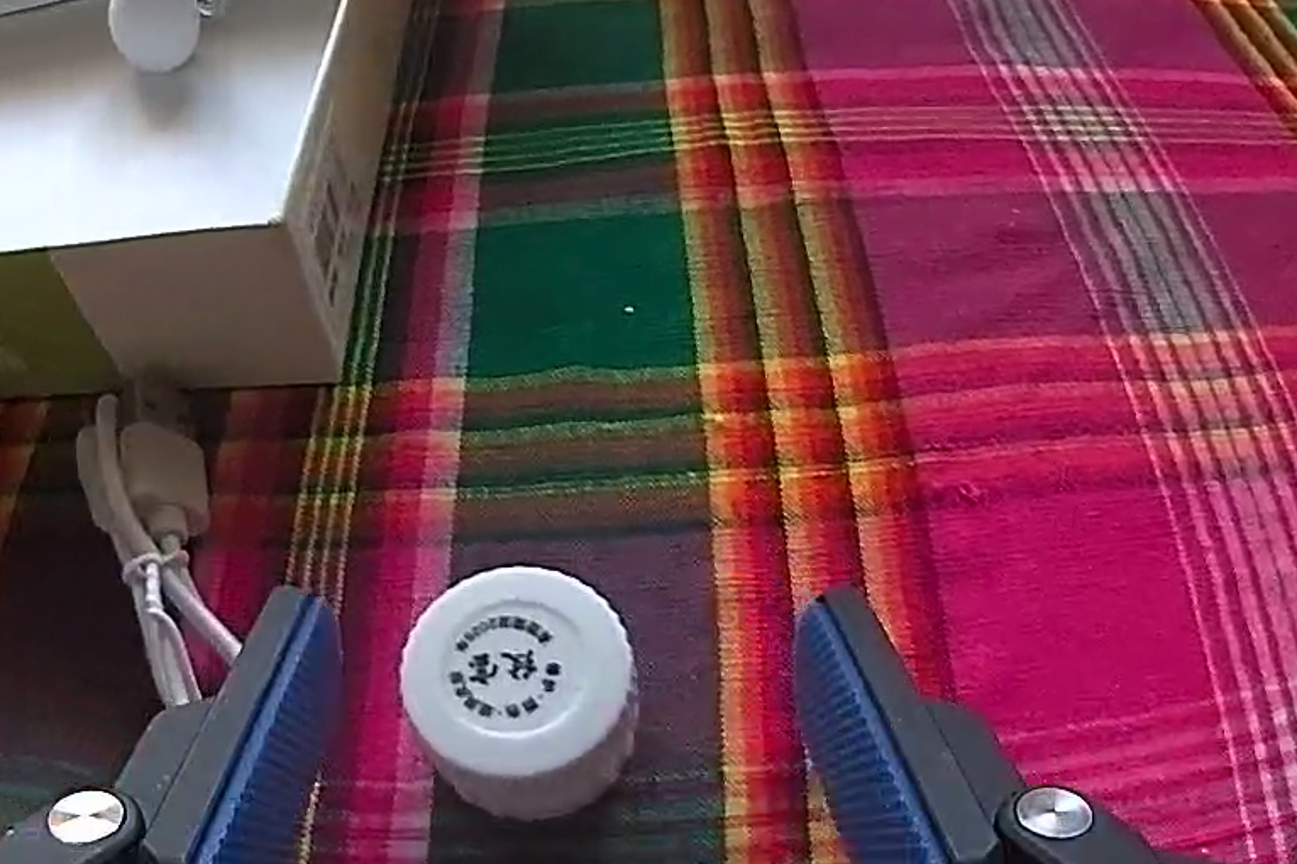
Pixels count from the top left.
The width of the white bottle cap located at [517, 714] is three centimetres.
